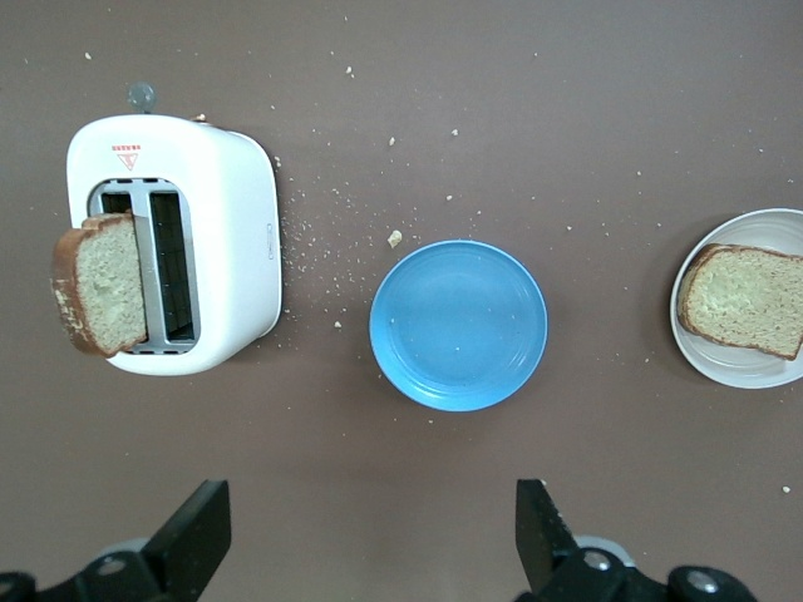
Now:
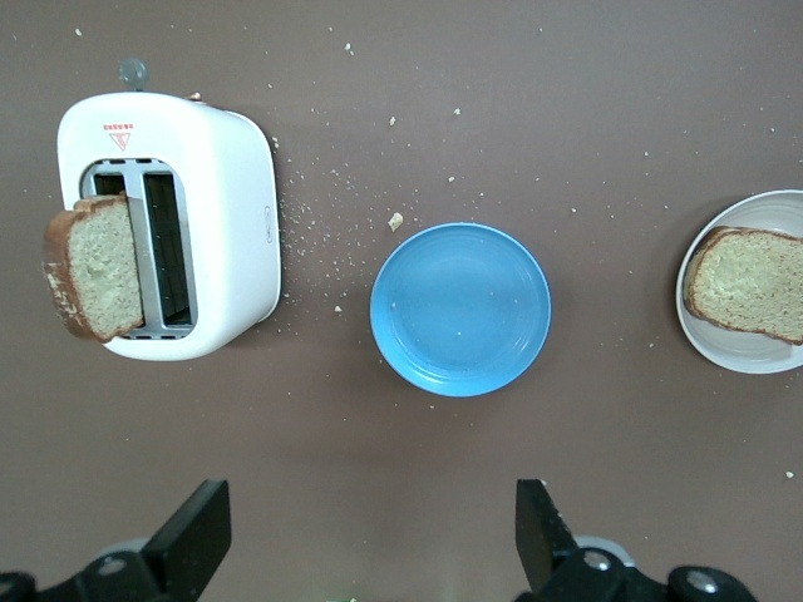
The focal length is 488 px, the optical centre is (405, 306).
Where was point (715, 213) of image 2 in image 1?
[707, 231]
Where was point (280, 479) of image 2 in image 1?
[279, 494]
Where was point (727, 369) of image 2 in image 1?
[722, 384]
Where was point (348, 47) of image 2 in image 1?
[349, 70]
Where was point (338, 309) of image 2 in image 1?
[337, 324]
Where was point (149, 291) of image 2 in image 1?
[153, 307]
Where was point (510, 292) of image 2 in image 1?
[507, 308]
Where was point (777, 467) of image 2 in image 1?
[774, 479]
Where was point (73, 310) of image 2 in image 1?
[79, 325]
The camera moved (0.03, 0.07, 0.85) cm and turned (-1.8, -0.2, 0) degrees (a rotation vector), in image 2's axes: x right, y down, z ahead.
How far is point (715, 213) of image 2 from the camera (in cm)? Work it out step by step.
In image 1: (707, 231)
Lens distortion: small
Corrected for the turn = (707, 231) rotated by (1.8, 0.2, 0) degrees = (711, 215)
Parallax in x = 711 − 715 = -4 px, too small to triangulate
Estimated depth ≈ 51.9 cm
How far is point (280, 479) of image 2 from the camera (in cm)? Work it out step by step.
In image 1: (279, 494)
Lens distortion: small
Corrected for the turn = (279, 494) rotated by (1.8, 0.2, 0) degrees = (282, 476)
Parallax in y = 476 − 479 = -3 px, too small to triangulate
Estimated depth ≈ 62.8 cm
